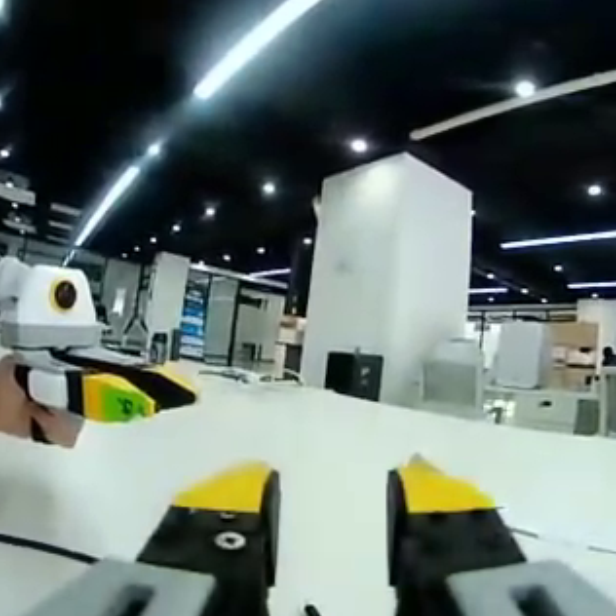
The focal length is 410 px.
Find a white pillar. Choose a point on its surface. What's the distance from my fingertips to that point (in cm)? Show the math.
Where the fingertips would meet: pixel (363, 438), depth ≈ 12.8 cm
White pillar: pixel (390, 271), depth ≈ 300.7 cm
Ahead = object depth - fingertip depth = 300.7 - 12.8 = 287.9 cm
Right of the fingertips ≈ 44.3 cm
Down from the fingertips ≈ -4.5 cm
Total distance = √(ahead² + right² + down²) = √(287.9² + 44.3² + (-4.5)²) = 291.3 cm
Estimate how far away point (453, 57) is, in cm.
236.1
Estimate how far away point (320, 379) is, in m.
3.168
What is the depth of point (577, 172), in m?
3.281
